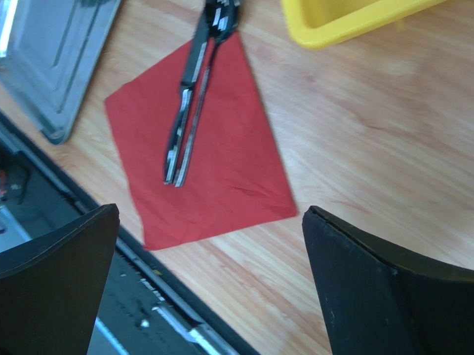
From the tips of the fingers, how far is it to the napkin @ (217, 178) in m? Leave out the unit.
0.183
